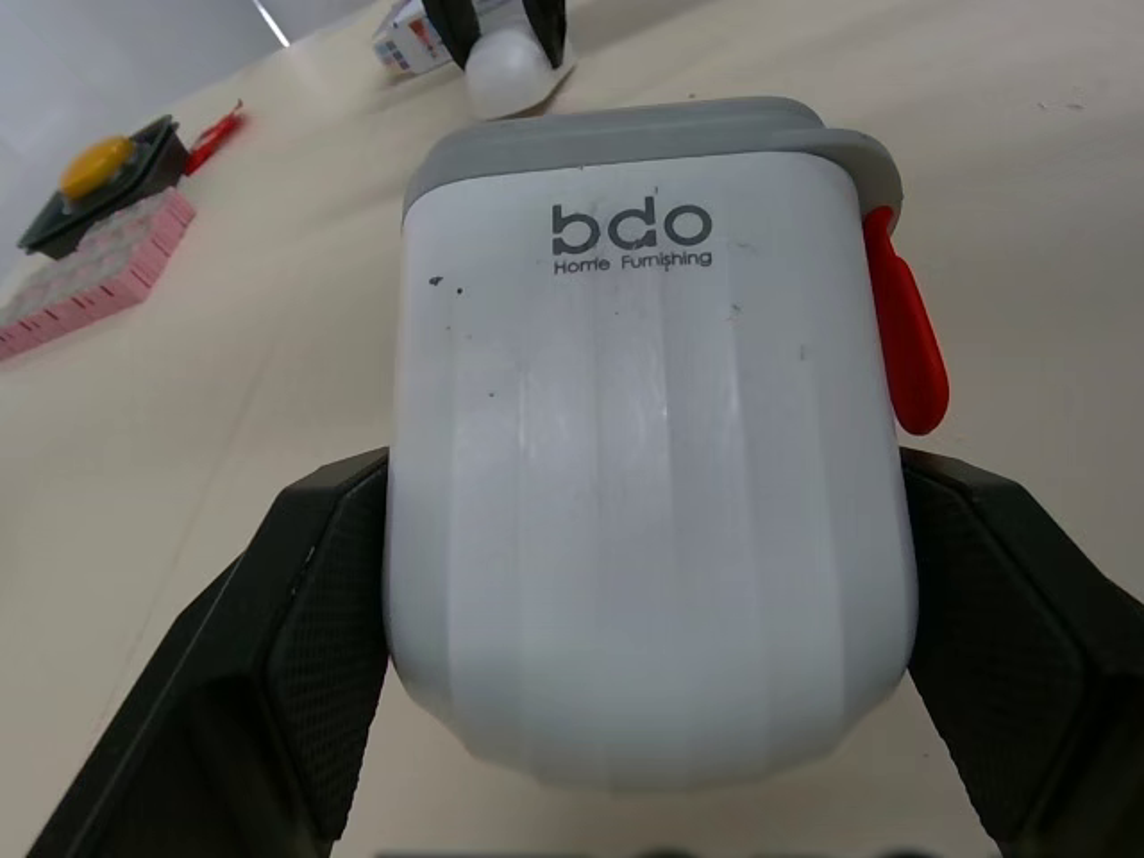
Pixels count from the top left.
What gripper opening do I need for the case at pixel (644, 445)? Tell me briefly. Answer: The width of the case at pixel (644, 445) is 2.3 in.
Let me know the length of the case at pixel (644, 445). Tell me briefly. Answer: The estimate for the length of the case at pixel (644, 445) is 3.3 in.
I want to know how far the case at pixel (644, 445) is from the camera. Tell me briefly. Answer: Looking through the camera, the case at pixel (644, 445) is about 3.0 in away.
